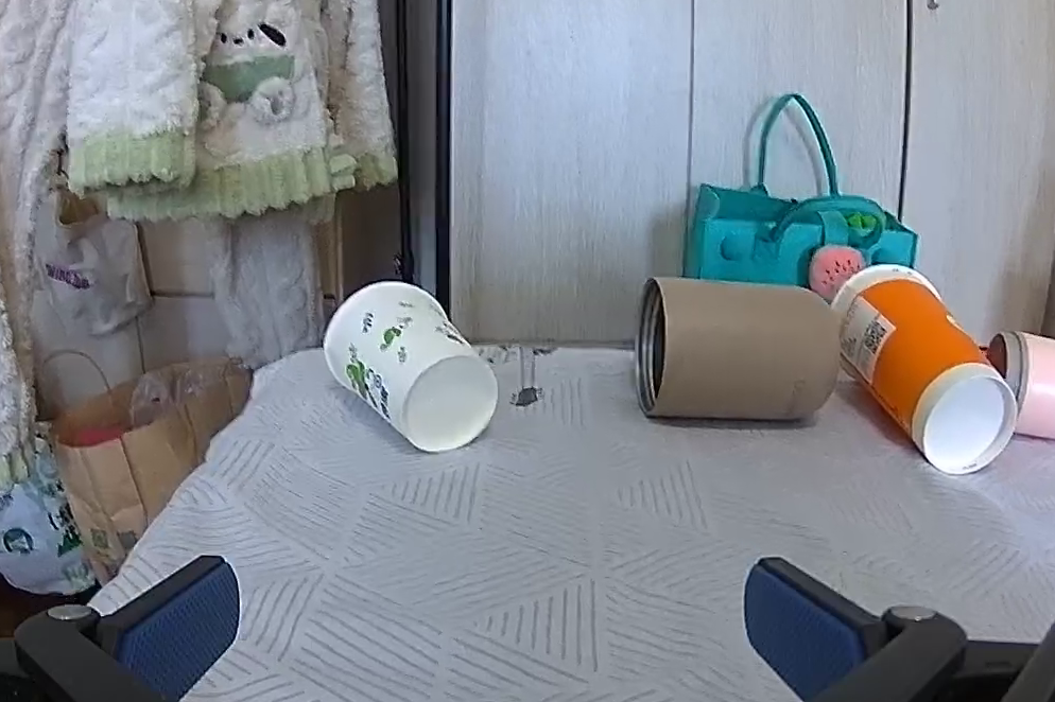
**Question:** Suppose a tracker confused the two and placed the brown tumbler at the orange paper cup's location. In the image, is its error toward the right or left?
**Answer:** right

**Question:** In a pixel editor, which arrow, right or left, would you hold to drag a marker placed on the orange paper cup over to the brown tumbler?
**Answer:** left

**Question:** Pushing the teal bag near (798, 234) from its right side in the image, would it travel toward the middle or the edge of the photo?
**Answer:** the middle

